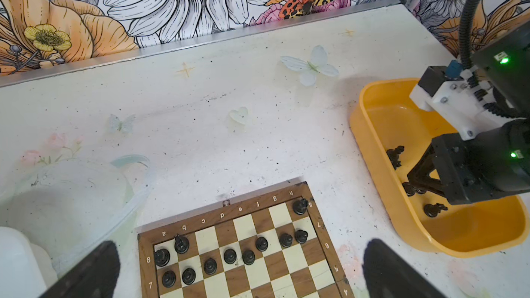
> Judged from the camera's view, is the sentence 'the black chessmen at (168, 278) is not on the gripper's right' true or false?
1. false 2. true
2. true
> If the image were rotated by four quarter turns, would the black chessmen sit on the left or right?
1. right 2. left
2. left
